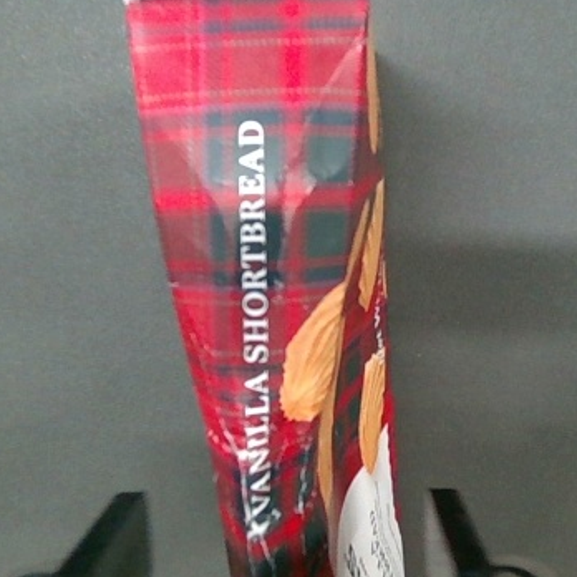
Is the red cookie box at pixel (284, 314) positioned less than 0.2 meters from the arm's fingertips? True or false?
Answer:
true
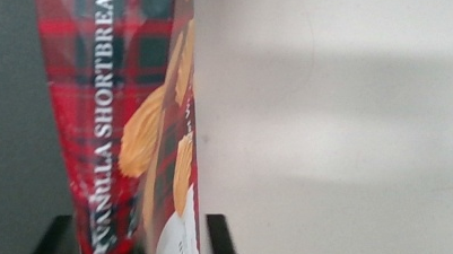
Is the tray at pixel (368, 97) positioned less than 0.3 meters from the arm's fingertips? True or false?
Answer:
true
